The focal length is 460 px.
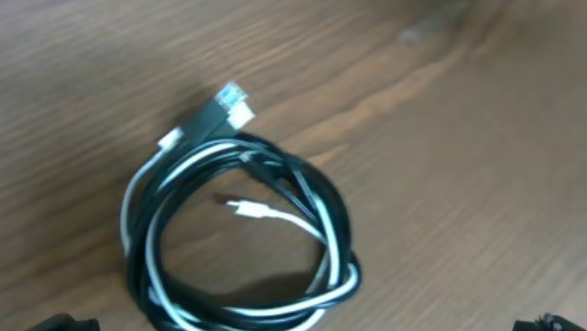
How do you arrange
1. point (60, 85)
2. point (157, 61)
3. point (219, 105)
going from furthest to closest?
1. point (157, 61)
2. point (60, 85)
3. point (219, 105)

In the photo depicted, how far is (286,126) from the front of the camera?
30.4cm

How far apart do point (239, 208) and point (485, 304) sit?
0.163 metres

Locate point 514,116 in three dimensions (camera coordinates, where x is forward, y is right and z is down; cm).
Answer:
(34.6, 16.9, -3.7)

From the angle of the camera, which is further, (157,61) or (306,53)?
(306,53)

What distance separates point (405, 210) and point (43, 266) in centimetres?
21.1

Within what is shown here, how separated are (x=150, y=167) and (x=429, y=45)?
229mm

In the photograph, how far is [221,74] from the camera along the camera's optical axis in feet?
1.020

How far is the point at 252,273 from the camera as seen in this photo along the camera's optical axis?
0.853 ft

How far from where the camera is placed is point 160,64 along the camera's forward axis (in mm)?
305

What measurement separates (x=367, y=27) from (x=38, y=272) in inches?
10.74

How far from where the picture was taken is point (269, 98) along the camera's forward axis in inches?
12.20

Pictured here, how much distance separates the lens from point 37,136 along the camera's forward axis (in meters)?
0.269

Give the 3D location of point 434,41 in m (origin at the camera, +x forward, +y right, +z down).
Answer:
(0.361, 0.112, -0.097)

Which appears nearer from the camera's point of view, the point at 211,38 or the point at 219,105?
the point at 219,105

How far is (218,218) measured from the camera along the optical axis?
269 mm

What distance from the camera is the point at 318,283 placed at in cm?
25.5

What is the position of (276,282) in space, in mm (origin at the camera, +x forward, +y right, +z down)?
(261, -9, 67)

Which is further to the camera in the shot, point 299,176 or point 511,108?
point 511,108

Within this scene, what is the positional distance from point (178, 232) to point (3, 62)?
0.495 feet

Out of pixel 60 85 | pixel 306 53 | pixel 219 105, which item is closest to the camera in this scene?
pixel 219 105

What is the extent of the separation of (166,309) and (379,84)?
20.9 centimetres

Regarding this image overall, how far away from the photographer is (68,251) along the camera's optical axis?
0.246m
